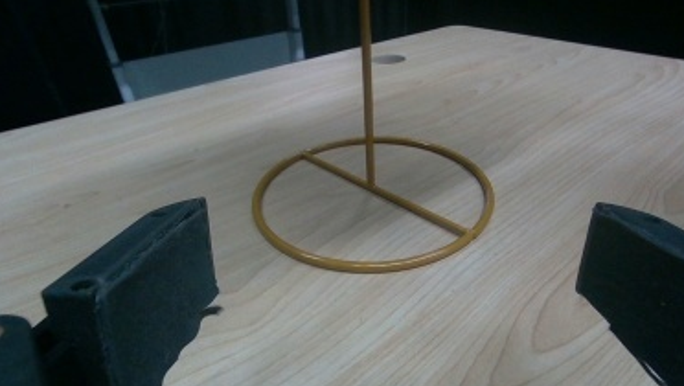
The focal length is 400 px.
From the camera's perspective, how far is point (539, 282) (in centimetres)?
19.4

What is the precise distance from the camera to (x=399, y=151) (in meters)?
0.322

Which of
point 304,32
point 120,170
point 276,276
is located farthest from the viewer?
point 304,32

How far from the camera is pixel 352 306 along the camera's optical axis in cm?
19.1

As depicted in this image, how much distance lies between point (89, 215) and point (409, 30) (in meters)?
1.509

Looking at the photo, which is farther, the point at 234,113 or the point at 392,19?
the point at 392,19

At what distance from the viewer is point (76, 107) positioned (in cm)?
147.7

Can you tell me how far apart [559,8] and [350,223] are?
4.861ft

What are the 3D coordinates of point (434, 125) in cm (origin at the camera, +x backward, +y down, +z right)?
(-36.3, -6.1, 8.5)

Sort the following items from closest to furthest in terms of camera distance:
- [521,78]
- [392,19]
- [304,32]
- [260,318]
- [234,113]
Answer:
[260,318], [234,113], [521,78], [304,32], [392,19]

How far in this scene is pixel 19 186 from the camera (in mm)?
316

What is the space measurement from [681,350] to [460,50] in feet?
1.903

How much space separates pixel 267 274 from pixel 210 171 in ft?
0.440

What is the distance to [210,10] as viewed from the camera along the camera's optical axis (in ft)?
5.930

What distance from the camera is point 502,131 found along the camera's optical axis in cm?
34.4

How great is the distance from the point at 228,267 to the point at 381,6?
2586mm

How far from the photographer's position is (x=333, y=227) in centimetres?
24.4

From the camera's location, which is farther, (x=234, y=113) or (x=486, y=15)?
(x=486, y=15)

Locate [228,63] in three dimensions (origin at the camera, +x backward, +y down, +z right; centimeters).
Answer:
(-173.4, -55.1, -47.9)

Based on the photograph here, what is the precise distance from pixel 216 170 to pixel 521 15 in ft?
5.027

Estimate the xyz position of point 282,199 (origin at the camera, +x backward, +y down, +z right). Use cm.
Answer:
(-27.4, 0.5, -4.0)

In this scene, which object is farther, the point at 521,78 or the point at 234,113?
the point at 521,78

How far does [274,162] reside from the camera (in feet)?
1.052
